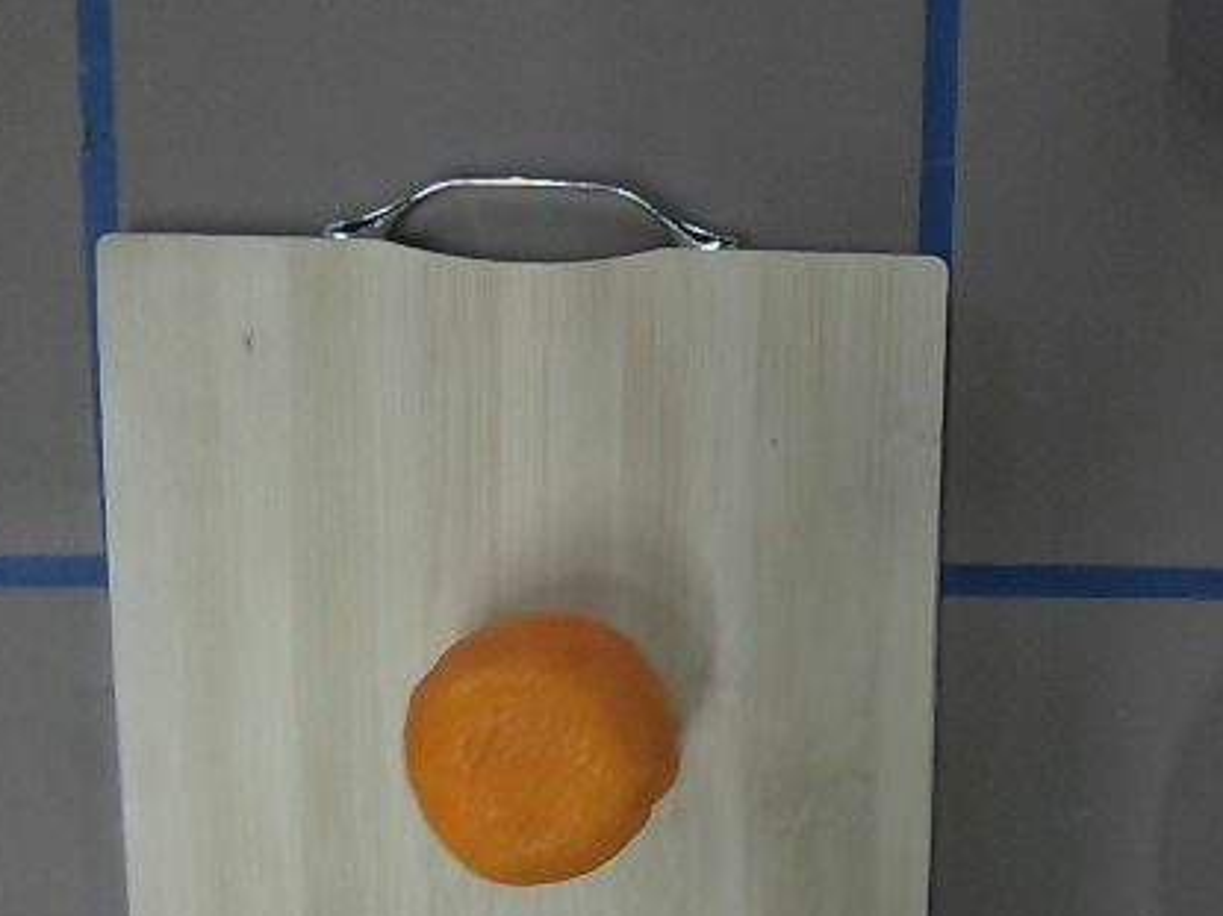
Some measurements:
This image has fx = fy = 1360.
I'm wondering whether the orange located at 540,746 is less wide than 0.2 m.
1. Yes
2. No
1. Yes
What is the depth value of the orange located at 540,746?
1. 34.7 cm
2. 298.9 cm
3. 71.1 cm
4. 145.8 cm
1. 34.7 cm
